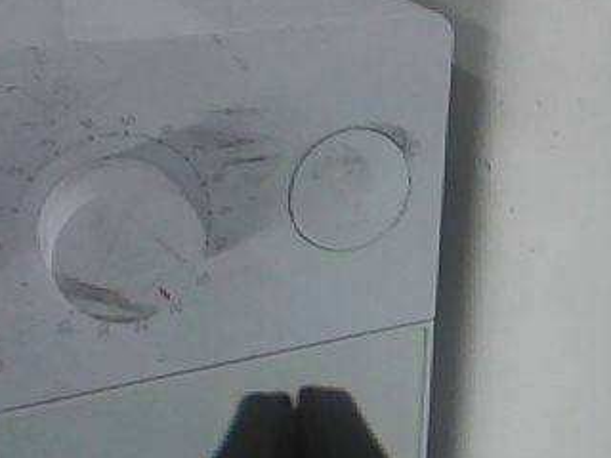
<question>Please tell me the depth of the spot at pixel 401,348 as seen from the camera.</question>
<answer>286mm</answer>
<question>Determine the distance from the spot at pixel 296,338 to the spot at pixel 592,86.</question>
<answer>104mm</answer>
<question>Camera distance of the spot at pixel 231,243?</question>
<answer>249mm</answer>
<question>From the camera's point of view, which is nearer: the spot at pixel 592,86 or the spot at pixel 296,338?</question>
<answer>the spot at pixel 592,86</answer>
<question>Roughly how far is the spot at pixel 231,243 from the spot at pixel 84,434 in the actual scene?</question>
<answer>65mm</answer>
